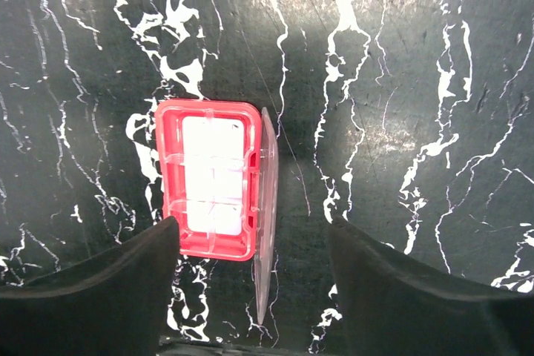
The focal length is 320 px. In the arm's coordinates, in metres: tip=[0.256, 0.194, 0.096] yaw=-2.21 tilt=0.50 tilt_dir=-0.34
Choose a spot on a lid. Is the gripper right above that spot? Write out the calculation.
Lid: pixel (266, 215)
Spot straight below the gripper: (269, 171)
Error right in the picture ~ -0.001 m
Error up in the picture ~ -0.033 m
Picture right, in the arm's axes = (cos(yaw), sin(yaw)) = (cos(-2.21), sin(-2.21)) = (-0.597, -0.803)
Picture up, in the arm's axes = (-sin(yaw), cos(yaw)) = (0.803, -0.597)
Move = error right * picture right + error up * picture up = -0.001 * (-0.597, -0.803) + (-0.033) * (0.803, -0.597) = (-0.026, 0.021) m
Target = tip + move = (0.256, 0.194) + (-0.026, 0.021) = (0.230, 0.215) m
Distance to move = sqrt((-0.026)**2 + 0.021**2) = 0.033 m
Lined up (within 0.02 m)? 0.033 >= 0.02, so no
